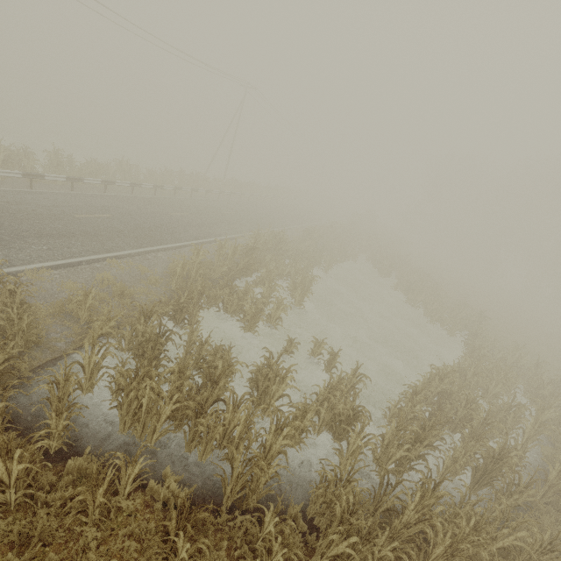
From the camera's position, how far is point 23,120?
105 ft

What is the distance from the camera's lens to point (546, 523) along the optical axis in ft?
24.4

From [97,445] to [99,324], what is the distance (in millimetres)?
2696

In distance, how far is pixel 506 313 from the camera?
2944 centimetres

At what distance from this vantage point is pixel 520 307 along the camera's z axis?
34312 millimetres

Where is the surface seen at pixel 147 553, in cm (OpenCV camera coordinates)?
(-203, 416, 428)

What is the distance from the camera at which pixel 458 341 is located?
1884 centimetres

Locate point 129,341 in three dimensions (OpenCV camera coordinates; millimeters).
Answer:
(-4226, 1703, 7840)

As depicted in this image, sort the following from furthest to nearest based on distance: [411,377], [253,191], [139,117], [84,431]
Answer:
[139,117] → [253,191] → [411,377] → [84,431]

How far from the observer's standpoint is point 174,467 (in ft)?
19.3

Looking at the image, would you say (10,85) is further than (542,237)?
Yes

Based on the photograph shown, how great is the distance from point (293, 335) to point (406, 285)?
14275 mm

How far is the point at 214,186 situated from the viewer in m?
34.8

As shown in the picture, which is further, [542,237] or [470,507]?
[542,237]

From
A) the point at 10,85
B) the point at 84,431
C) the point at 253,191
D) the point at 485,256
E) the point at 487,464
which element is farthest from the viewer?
the point at 10,85

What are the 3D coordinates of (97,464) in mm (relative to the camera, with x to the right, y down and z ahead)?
(-3329, 3345, 5109)
